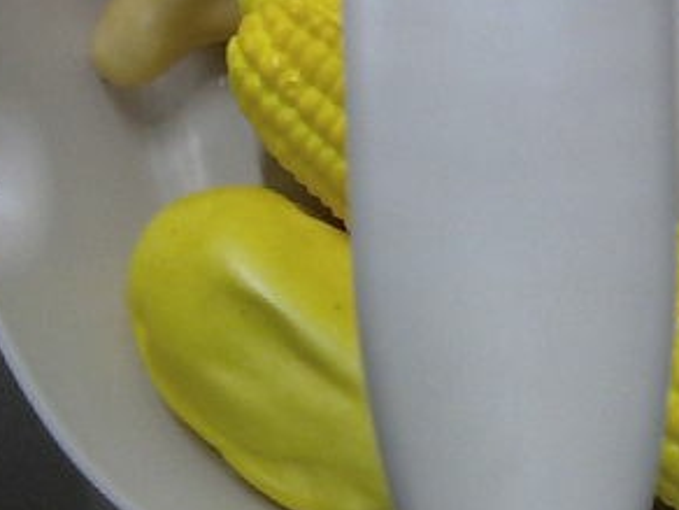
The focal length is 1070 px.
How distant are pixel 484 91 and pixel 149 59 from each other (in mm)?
180

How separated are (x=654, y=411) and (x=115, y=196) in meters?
0.20

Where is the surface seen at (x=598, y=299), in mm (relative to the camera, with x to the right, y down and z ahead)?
(25, 4, 101)

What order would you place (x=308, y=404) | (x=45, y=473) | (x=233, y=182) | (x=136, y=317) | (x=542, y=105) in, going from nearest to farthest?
(x=542, y=105) → (x=308, y=404) → (x=136, y=317) → (x=233, y=182) → (x=45, y=473)

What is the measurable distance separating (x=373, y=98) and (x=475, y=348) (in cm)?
2.7

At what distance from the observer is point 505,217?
0.331 feet

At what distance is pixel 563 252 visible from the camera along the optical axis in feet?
0.33

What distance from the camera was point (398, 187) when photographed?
10.5cm

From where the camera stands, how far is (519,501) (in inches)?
3.98

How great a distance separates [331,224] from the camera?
255 mm

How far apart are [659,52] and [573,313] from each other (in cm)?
2.7

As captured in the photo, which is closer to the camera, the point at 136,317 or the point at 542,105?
the point at 542,105

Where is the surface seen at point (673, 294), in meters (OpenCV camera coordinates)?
(0.033, 0.004, 0.105)

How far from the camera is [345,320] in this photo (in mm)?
228

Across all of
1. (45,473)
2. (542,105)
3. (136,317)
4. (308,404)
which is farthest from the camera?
(45,473)

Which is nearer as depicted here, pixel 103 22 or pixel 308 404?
pixel 308 404

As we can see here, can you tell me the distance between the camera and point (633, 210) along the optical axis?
0.331ft

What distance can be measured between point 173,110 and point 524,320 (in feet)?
0.66

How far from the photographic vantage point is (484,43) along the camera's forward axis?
10.1 cm

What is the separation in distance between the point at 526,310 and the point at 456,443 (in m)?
0.01

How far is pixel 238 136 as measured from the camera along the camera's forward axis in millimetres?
285

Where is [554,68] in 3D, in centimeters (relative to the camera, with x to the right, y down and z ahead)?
(2.0, -1.8, 10.0)

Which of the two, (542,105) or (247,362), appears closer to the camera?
(542,105)
